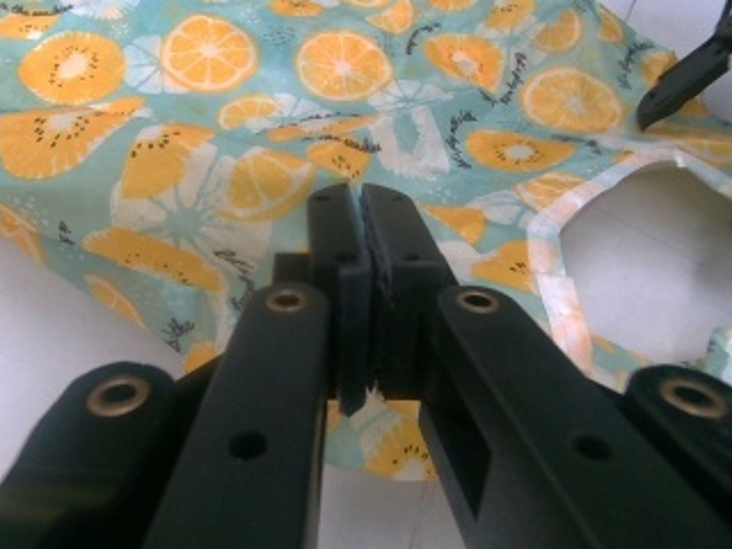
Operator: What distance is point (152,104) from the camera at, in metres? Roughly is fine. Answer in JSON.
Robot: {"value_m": 0.21}
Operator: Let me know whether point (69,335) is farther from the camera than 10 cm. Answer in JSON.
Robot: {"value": true}
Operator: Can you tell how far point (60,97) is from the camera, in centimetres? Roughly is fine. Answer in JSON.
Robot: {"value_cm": 20}
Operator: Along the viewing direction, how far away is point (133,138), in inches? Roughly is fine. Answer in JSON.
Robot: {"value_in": 6}
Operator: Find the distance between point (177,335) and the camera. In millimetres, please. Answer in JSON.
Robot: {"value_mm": 160}
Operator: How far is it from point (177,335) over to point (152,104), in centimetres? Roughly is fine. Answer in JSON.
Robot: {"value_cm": 12}
